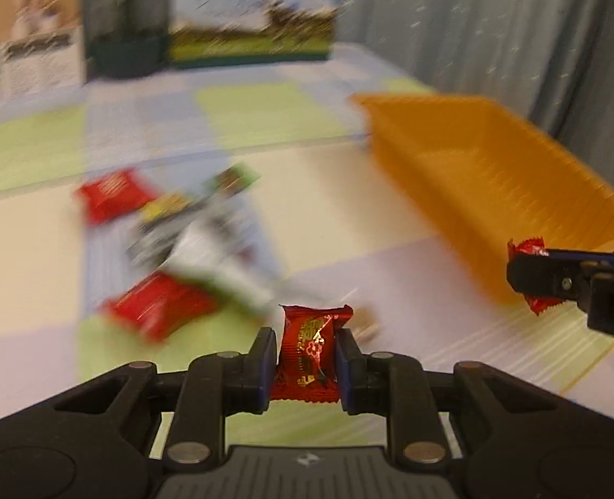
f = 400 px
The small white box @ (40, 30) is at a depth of 0.419 m.
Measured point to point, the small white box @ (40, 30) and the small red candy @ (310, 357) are 0.588 m apart.
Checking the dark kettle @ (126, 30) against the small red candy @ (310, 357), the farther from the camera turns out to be the dark kettle.
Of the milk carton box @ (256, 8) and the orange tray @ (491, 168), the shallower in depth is the orange tray.
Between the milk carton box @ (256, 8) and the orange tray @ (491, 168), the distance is 0.424 m.
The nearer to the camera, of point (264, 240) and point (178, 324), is point (178, 324).
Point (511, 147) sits 0.430 m from the camera.
